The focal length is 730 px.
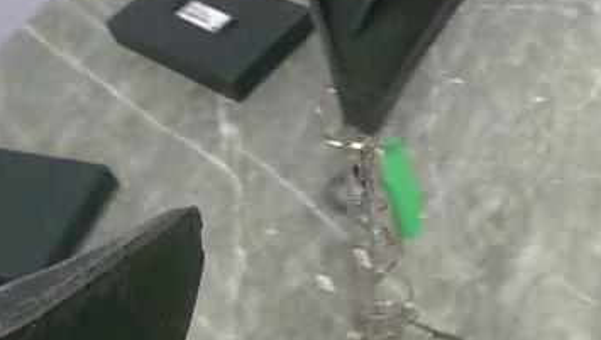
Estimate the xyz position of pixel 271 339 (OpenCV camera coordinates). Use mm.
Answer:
(-15, 107, 480)

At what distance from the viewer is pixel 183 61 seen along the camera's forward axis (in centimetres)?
63.4

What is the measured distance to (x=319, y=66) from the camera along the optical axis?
0.621 meters

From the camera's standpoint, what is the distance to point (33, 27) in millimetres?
747

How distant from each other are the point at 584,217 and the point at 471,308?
0.332 feet

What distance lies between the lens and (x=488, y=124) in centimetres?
53.9

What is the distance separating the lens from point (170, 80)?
2.149ft

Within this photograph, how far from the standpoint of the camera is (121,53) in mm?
694

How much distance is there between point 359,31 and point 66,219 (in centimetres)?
37.2

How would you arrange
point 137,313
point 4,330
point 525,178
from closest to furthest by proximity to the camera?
point 4,330
point 137,313
point 525,178

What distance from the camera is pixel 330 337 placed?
0.470 m

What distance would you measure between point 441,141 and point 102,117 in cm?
28.7

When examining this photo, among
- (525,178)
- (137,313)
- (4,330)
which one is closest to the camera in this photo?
(4,330)

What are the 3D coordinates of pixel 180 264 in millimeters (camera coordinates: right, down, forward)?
(-21, 18, 145)

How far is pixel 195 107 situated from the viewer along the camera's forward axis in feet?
2.060

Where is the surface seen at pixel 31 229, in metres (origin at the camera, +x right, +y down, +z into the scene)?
(-0.183, 0.041, 0.556)

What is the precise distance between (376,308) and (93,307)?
375mm

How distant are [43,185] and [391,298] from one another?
27.5 cm

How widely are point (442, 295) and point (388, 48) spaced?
0.872ft

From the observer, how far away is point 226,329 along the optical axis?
494mm

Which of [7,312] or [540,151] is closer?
[7,312]

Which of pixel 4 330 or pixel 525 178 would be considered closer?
pixel 4 330
